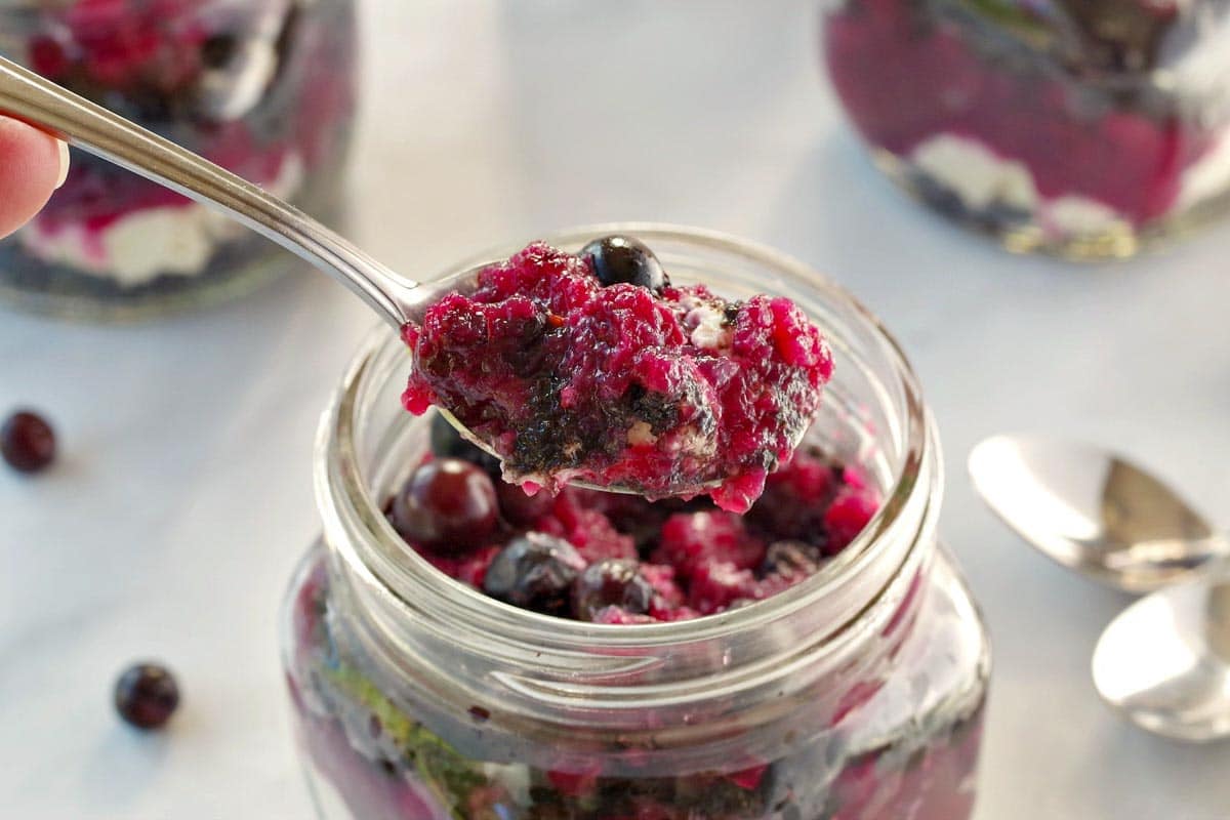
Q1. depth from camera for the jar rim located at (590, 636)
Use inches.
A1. around 9.5 in

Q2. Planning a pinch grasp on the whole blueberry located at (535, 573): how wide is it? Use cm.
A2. around 1.2 cm

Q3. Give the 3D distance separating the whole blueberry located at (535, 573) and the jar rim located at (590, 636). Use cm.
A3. around 1.9 cm

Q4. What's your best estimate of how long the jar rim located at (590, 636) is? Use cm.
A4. around 7.1 cm

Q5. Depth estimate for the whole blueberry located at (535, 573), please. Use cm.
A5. around 25.9 cm

